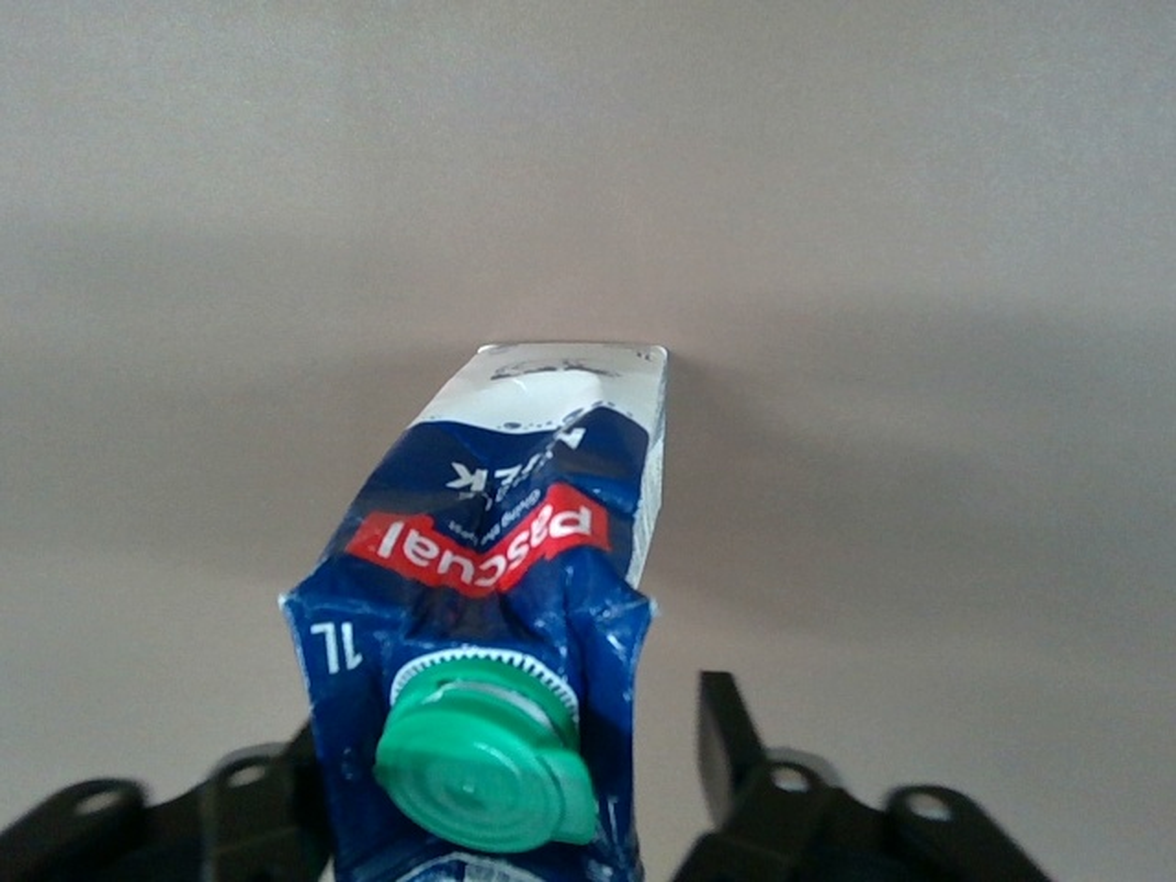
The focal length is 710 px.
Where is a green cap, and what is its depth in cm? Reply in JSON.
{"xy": [480, 761], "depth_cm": 10.4}
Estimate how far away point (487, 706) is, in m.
0.10
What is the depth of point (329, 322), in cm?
28.5
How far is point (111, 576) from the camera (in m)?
0.34
